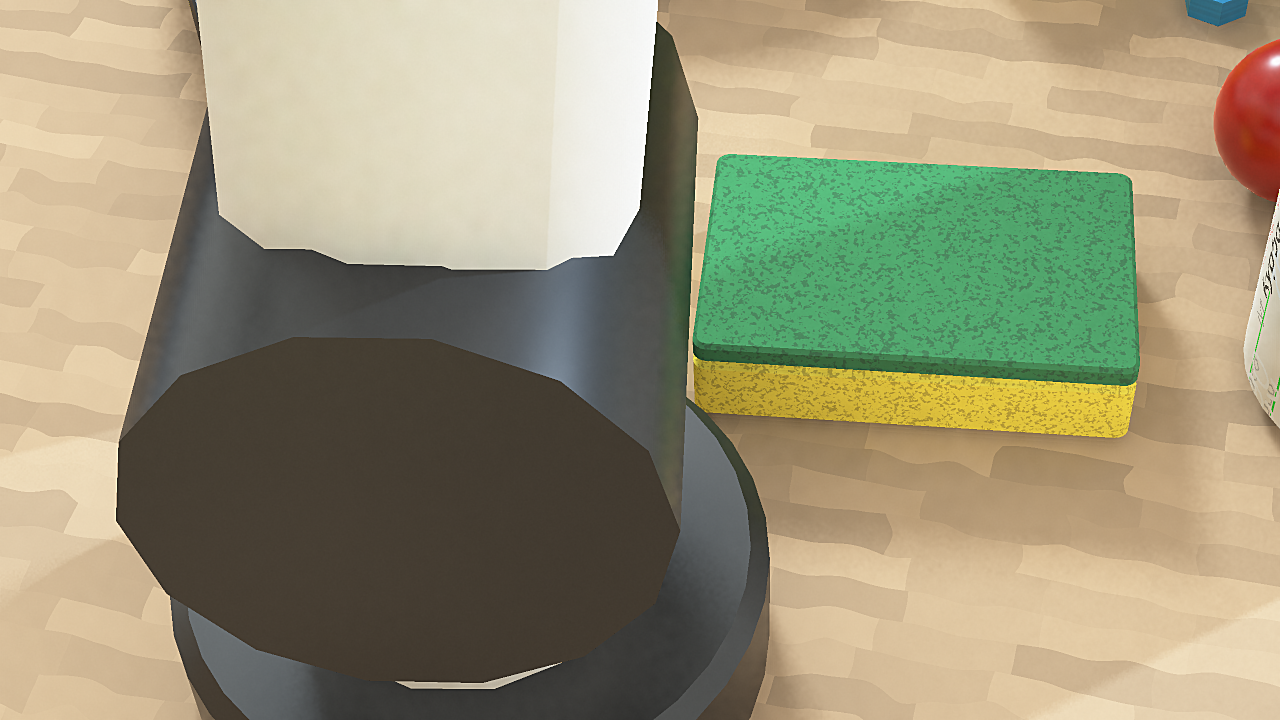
Which is closer to where the photo was taken from, the point at [229, 388] or the sponge at [919, 295]?
point at [229, 388]
Report the depth value at the point at [660, 59]. Measure in cm. Digits only.
42.6
Which has the lower depth value, the point at [306, 19] or the point at [904, 231]?
point at [306, 19]
What's the straight distance from the sponge at [919, 295] over to the point at [306, 19], in cm? Digits only.
23.6
Where along the depth axis is the point at [75, 623], counting from the camera, in cm? Digits only.
50.5
Compute the depth of the point at [1268, 405] in camera coordinates. Measure in cm. Digits only.
52.3
how far apart the point at [75, 623] and the point at [229, 388]
Measure in cm. Digits only.
16.9
Distance of the point at [735, 516] from the lens, in cm? Digits only.
47.4
